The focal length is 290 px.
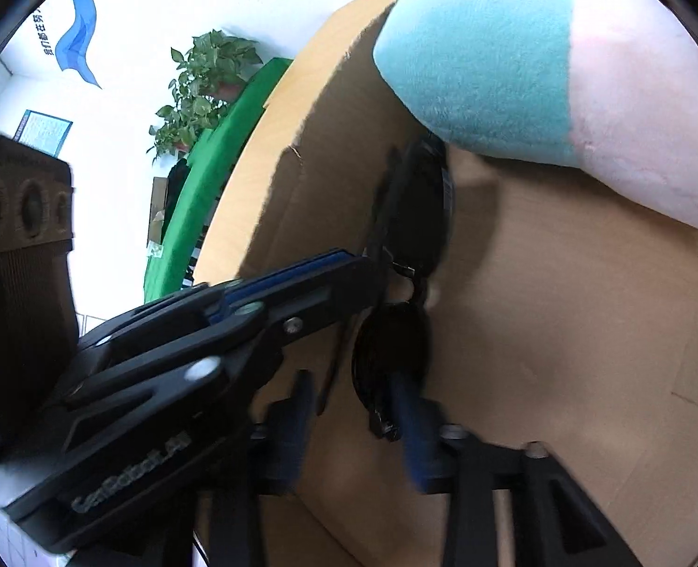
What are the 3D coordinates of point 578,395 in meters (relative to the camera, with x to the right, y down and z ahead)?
(0.082, 0.038, 0.073)

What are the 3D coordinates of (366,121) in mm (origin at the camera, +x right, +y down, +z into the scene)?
(8, -78, 123)

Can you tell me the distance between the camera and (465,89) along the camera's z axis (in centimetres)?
7.3

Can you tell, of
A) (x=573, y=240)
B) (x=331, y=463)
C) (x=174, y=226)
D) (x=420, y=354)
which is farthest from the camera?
(x=174, y=226)

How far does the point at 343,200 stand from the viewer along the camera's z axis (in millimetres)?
130

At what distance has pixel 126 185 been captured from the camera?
1503 millimetres

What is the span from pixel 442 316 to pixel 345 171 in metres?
0.08

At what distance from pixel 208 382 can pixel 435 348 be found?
95 millimetres

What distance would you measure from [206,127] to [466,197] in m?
1.16

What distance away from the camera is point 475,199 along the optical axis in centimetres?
12.3

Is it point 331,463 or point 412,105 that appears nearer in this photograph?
point 412,105

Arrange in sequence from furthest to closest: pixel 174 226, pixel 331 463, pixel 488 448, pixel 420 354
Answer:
1. pixel 174 226
2. pixel 331 463
3. pixel 420 354
4. pixel 488 448

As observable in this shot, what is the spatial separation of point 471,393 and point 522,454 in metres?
0.04

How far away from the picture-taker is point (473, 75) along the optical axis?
0.07 meters

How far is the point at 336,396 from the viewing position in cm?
15.2

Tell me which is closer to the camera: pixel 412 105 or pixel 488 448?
pixel 488 448

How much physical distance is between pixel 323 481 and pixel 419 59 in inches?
8.22

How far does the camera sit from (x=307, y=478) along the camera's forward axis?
0.15 metres

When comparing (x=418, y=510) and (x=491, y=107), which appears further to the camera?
(x=418, y=510)

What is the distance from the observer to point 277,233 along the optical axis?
116 millimetres

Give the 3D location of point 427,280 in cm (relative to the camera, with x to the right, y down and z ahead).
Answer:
(3.6, -0.2, 12.9)

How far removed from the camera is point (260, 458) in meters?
0.07

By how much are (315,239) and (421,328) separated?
61 millimetres
